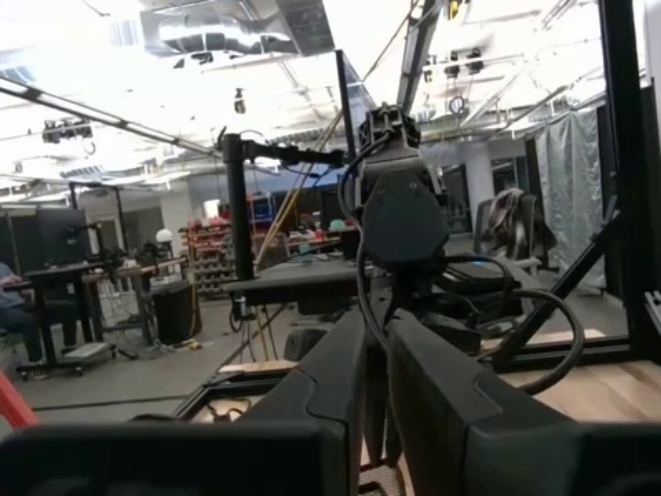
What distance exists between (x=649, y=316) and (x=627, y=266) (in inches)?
3.33

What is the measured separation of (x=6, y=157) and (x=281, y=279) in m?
4.950

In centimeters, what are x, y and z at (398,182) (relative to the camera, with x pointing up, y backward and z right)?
(4.9, -33.8, 5.2)

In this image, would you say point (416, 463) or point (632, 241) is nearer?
point (416, 463)

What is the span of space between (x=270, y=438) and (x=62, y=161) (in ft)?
18.863

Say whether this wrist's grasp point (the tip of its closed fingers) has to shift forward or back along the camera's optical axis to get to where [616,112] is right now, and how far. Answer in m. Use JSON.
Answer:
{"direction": "forward", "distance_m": 0.556}

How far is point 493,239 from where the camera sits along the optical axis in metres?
2.749

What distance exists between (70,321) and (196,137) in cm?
239.9

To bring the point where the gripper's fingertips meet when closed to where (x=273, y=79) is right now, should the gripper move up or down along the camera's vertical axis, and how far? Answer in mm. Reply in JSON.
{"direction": "up", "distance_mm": 1821}

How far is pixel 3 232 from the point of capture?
12.654 ft

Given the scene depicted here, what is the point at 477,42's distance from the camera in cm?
462.1

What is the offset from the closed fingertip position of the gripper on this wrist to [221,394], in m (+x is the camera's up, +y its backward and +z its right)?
(-0.239, -0.676, -0.205)

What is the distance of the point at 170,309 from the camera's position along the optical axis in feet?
13.239

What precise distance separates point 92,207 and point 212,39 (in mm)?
2527

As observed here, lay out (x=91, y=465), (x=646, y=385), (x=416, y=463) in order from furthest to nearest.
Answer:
(x=646, y=385) → (x=416, y=463) → (x=91, y=465)

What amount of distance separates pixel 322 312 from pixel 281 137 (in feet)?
13.515

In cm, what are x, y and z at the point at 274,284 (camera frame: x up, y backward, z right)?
(-9.5, -116.3, -14.5)

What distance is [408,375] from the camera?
3.18 inches

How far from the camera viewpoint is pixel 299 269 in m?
1.307

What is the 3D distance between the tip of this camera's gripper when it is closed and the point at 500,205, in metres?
2.902

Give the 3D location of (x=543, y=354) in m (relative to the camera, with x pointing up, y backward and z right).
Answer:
(-0.177, -0.729, 0.352)

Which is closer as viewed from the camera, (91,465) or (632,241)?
(91,465)

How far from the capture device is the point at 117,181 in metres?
5.049

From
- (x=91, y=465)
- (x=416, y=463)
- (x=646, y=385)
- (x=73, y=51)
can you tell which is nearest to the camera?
(x=91, y=465)

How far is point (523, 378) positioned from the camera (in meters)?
0.688

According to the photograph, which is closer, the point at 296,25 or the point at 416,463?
the point at 416,463

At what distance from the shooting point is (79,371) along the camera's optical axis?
3.667 meters
